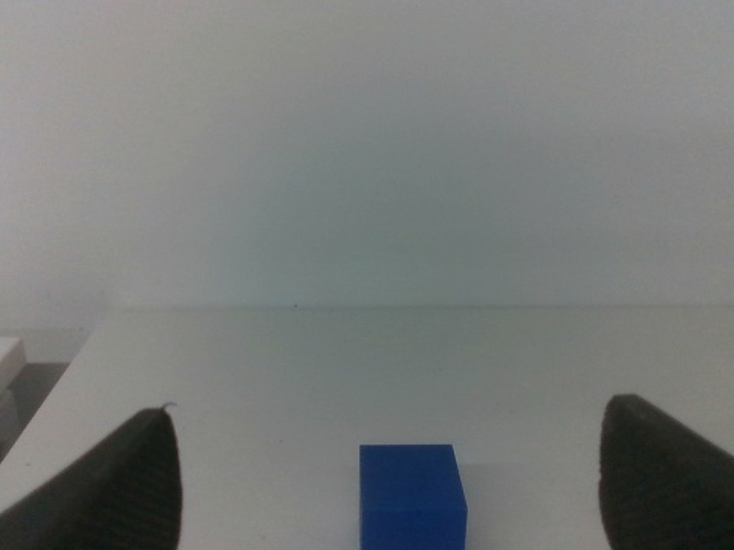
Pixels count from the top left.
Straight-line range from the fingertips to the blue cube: 8.9 in.
